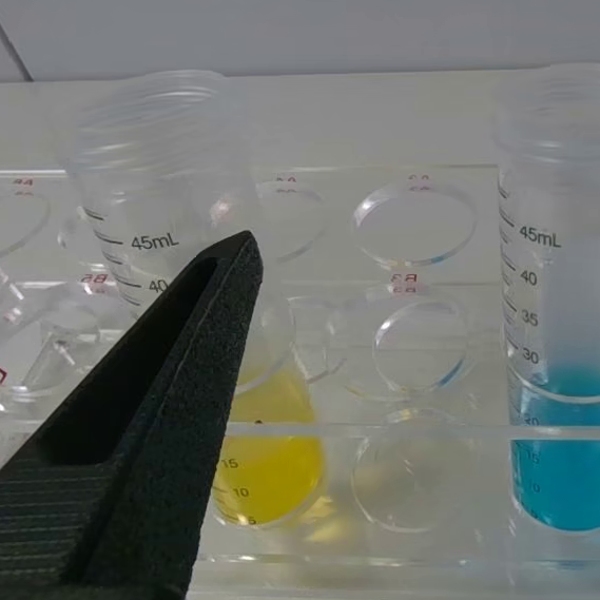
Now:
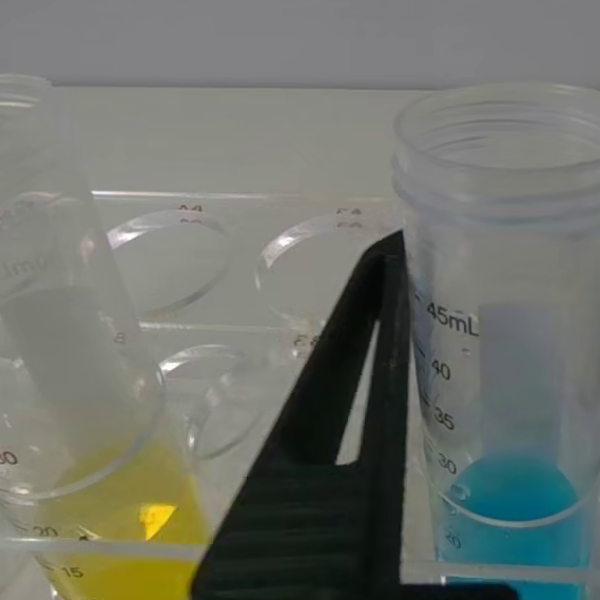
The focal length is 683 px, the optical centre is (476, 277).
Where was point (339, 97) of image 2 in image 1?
[392, 79]
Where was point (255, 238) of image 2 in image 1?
[345, 202]
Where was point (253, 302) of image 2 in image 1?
[348, 253]
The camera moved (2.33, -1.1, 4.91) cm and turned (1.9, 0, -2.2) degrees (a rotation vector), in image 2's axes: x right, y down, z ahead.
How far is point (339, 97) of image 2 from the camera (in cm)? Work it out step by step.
Match in image 1: (392, 79)
Lens distortion: small
Without the rotation = (392, 79) rotated by (-1.9, 0, 2.2) degrees = (400, 100)
Shift in x = 400 - 339 = 61 px
Pixels from centre = 400 - 476 = -76 px
Depth = (focal length · move right - pixels from centre · move ahead) / shift = (683 · 2.33 - (-76) · 4.91) / 61 = (1591.39 - (-373.16)) / 61 = 1964.55 / 61 = 32.2 cm
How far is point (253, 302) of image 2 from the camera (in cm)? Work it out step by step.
Match in image 1: (348, 253)
Lens distortion: small
Without the rotation = (348, 253) rotated by (-1.9, 0, 2.2) degrees = (349, 271)
Shift in x = 349 - 253 = 96 px
Pixels from centre = 349 - 476 = -127 px
Depth = (focal length · move right - pixels from centre · move ahead) / shift = (683 · 2.33 - (-127) · 4.91) / 96 = (1591.39 - (-623.57)) / 96 = 2214.96 / 96 = 23.1 cm
